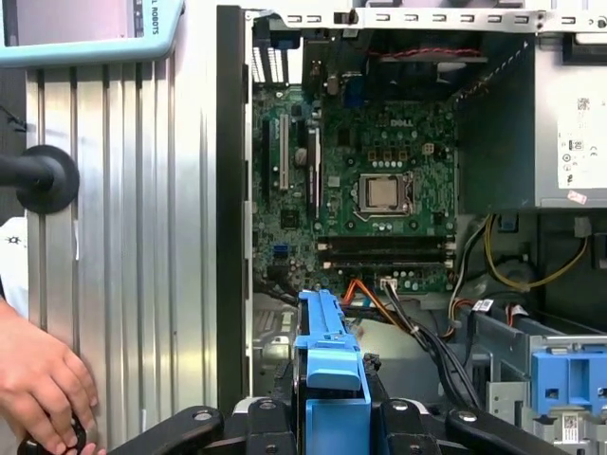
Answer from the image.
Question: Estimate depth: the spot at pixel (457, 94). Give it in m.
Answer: 0.440 meters.

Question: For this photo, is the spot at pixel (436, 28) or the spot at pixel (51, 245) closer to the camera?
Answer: The spot at pixel (436, 28).

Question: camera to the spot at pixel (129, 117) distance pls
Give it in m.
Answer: 0.454 meters.

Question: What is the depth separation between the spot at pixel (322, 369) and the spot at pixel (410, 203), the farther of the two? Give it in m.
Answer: 0.312 meters.

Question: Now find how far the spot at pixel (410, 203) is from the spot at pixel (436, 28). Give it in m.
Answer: 0.197 meters.

